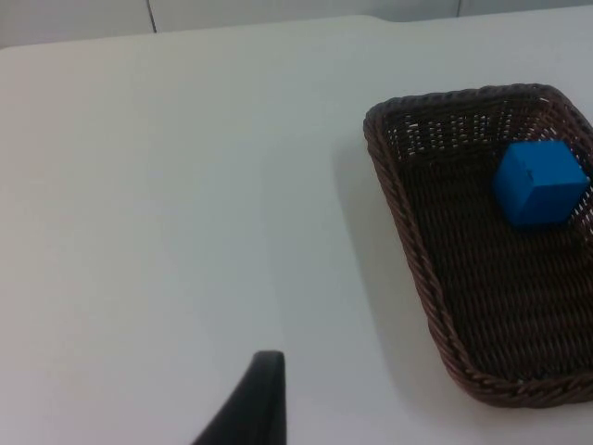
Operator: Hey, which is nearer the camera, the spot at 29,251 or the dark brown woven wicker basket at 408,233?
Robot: dark brown woven wicker basket at 408,233
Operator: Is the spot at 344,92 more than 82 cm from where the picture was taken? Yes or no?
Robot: No.
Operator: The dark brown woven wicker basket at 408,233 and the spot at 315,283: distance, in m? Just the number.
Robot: 0.095
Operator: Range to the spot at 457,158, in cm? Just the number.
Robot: 55.0
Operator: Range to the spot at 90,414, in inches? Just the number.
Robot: 16.0
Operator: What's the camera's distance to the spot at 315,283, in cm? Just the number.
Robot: 47.4
